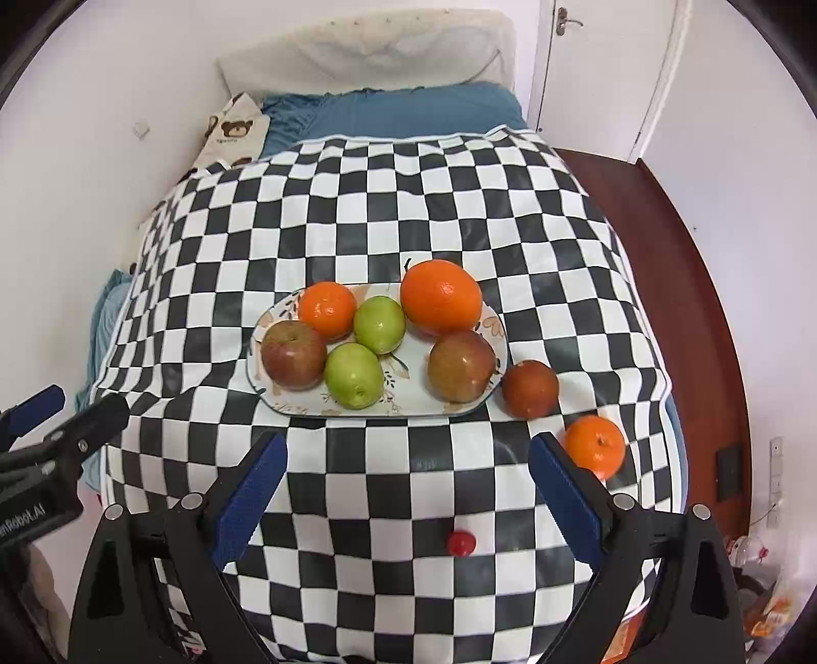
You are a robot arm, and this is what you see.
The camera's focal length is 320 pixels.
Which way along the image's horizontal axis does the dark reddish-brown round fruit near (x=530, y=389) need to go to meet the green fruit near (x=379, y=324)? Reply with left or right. Left.
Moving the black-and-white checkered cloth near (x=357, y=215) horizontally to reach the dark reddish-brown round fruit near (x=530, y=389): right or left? Right.
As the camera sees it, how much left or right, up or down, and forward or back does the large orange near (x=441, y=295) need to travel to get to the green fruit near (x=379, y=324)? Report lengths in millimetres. 58 mm left, 26 mm down, 9 mm forward.
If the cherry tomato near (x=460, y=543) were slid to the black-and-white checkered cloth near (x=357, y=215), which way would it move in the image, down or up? Up.
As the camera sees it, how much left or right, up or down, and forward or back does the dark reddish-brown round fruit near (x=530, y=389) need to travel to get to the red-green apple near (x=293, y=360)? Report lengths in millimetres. 209 mm left, 25 mm up, 12 mm forward.
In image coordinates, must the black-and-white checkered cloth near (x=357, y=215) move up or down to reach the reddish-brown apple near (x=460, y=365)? Down.
